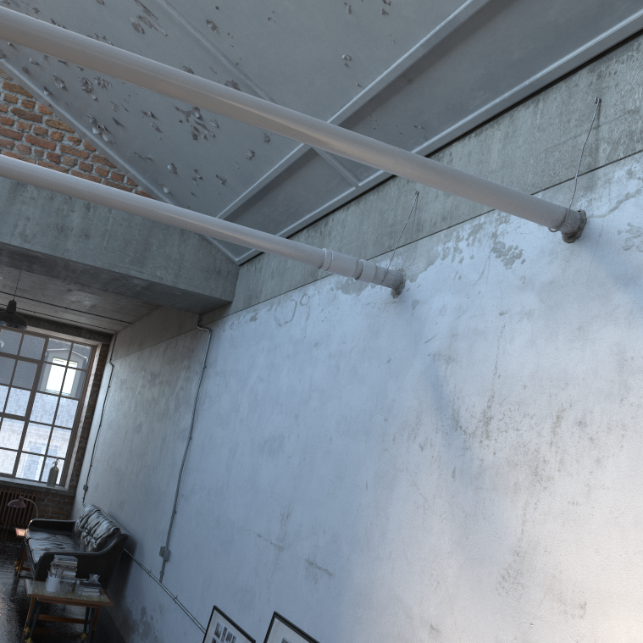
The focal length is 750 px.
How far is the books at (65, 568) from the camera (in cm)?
753.4
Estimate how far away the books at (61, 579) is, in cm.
749.7
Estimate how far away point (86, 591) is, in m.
7.516
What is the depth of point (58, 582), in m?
7.482
